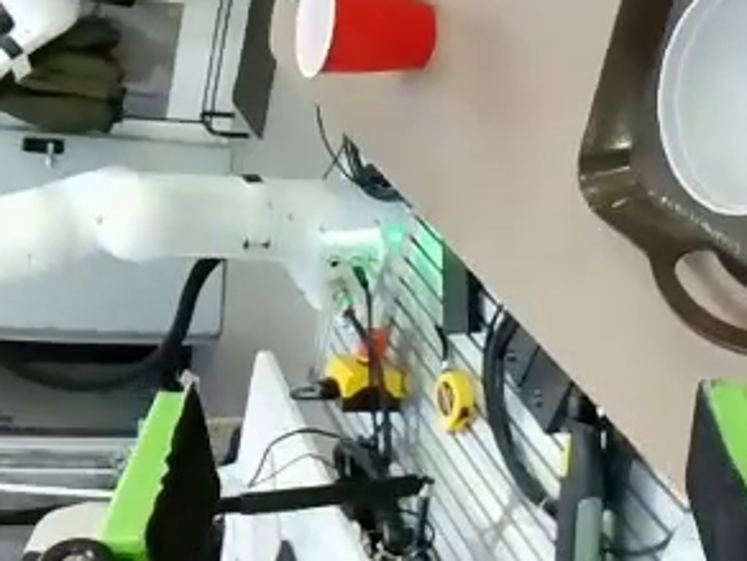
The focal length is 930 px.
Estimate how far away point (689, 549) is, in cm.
66.6
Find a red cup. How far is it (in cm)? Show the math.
Pixel: (354, 26)
Opposite edges: (298, 23), (436, 23)
Size in the image = 436 - 298 = 138 px
True size ~ 12.7 cm
Distance = focal length * true size / size in the image = 930 * 12.7 / 138 = 85.6 cm
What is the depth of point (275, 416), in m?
1.384
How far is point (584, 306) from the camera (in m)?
0.602
